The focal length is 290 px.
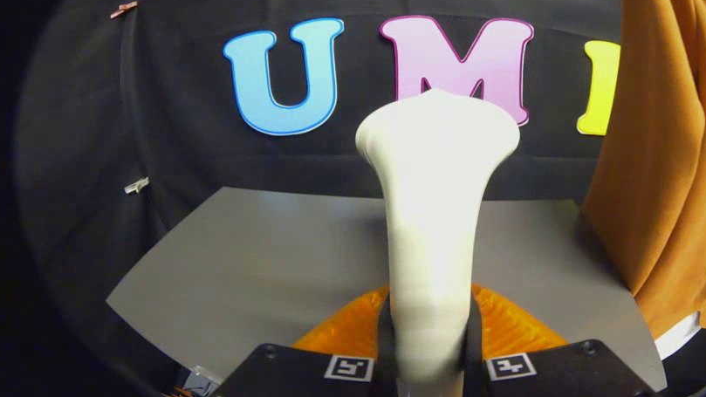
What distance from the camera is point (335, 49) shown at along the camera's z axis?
0.584 m

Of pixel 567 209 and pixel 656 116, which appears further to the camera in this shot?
pixel 567 209

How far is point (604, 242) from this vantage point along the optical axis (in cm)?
19.9

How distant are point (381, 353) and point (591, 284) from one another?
0.697ft

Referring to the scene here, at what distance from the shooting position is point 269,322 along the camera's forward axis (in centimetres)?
21.8

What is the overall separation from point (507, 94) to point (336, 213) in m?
0.551

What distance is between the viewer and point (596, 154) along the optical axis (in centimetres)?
62.2

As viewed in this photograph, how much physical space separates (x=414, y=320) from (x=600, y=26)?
0.895m

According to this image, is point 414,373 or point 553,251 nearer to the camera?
point 414,373

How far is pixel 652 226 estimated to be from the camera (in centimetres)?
12.5

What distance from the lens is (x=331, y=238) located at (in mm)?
306

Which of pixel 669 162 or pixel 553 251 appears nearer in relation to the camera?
pixel 669 162

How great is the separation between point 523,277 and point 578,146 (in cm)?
68.7

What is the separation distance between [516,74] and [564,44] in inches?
7.01

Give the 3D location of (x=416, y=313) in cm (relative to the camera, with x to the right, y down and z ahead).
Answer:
(2.2, 5.3, 10.4)

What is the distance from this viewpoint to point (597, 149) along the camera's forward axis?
2.005 ft

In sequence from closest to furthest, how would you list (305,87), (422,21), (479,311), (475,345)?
(475,345), (479,311), (422,21), (305,87)

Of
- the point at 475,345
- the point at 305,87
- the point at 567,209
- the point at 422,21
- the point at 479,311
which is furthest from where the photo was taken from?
the point at 305,87

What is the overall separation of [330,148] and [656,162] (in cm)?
68.4

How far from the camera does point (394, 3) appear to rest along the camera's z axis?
501mm

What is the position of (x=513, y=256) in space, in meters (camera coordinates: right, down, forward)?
(0.146, 0.067, 0.234)

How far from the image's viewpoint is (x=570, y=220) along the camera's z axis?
0.824 feet

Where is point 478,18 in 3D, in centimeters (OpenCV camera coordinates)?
(26.3, -47.7, 48.6)
